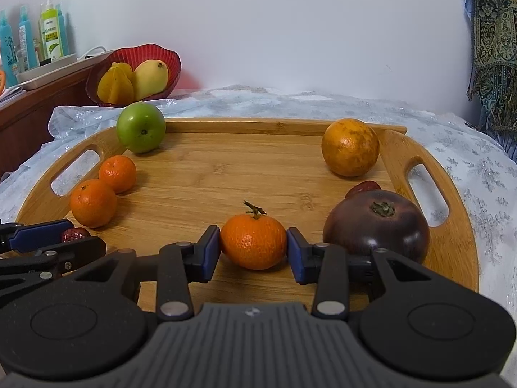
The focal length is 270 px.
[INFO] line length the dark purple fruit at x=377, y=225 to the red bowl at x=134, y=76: 49.5 cm
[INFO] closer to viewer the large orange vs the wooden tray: the large orange
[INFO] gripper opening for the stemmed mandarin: 3.6 cm
